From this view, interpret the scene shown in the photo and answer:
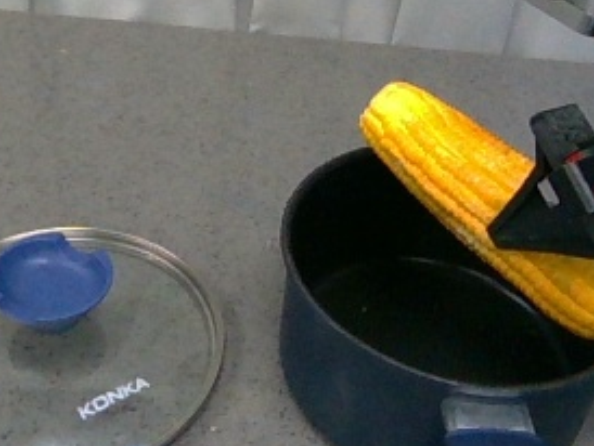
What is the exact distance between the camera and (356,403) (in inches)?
15.17

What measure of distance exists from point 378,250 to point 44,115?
27.2 cm

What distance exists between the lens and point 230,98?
658mm

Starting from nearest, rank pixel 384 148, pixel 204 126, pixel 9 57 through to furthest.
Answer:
pixel 384 148
pixel 204 126
pixel 9 57

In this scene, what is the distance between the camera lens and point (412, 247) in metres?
0.506

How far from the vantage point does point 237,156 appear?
597 millimetres

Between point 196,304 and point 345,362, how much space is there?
5.02 inches

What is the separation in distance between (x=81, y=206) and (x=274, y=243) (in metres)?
0.124

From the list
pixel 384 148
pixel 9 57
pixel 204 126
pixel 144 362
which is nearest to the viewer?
pixel 384 148

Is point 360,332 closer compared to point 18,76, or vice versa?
point 360,332

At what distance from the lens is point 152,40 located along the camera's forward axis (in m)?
0.717

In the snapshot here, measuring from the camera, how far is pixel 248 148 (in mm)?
608

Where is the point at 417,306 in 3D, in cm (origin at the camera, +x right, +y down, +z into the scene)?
(6.5, 4.5, 48.6)

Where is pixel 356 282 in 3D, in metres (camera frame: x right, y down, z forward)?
(0.033, 0.033, 0.495)

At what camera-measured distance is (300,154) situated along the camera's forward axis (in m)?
0.607

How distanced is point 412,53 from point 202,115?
21.1 centimetres

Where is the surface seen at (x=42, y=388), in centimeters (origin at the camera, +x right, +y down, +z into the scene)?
(-12.5, 8.0, 42.4)

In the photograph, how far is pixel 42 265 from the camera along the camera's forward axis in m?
0.425

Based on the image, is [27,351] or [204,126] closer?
[27,351]

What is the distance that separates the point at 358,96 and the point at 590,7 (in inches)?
13.81

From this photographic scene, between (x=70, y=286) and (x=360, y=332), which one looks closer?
(x=70, y=286)

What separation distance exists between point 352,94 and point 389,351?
27.5cm

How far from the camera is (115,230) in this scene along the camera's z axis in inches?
20.58
